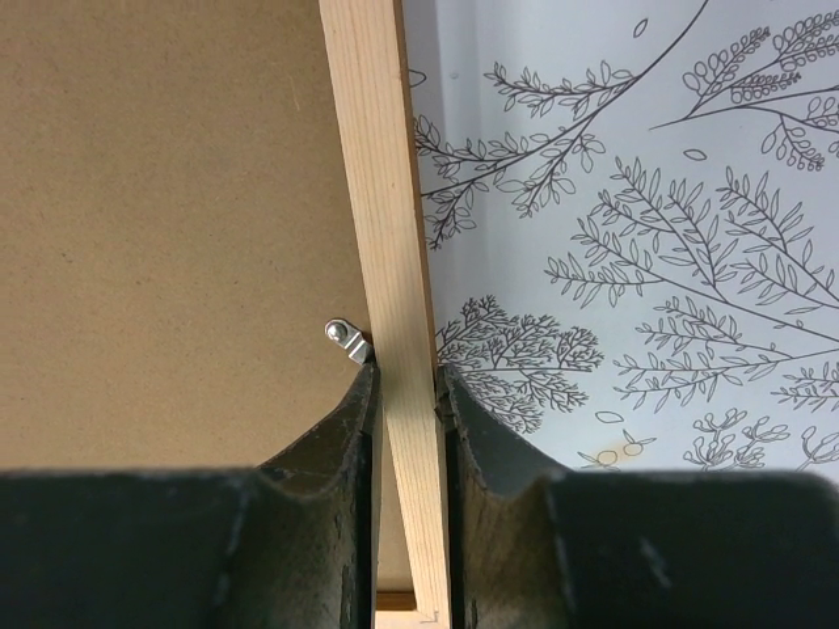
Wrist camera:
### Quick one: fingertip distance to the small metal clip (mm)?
roughly 24mm

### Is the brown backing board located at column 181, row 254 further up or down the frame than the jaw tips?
up

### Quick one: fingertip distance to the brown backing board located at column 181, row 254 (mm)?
roughly 75mm

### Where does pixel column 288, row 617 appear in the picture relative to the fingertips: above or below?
below

